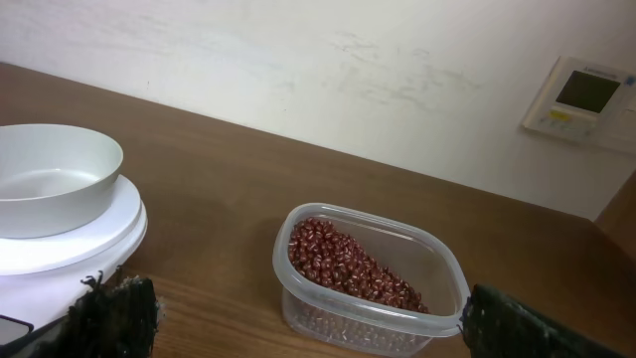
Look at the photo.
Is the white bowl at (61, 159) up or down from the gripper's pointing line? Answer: Down
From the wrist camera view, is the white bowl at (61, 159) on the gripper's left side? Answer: Yes
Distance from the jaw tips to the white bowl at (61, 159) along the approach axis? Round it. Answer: 21 centimeters
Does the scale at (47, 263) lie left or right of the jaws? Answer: Left
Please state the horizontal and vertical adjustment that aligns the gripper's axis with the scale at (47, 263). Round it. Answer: 20 centimeters to the left, then 8 centimeters down
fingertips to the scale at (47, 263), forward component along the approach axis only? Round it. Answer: 11 centimeters
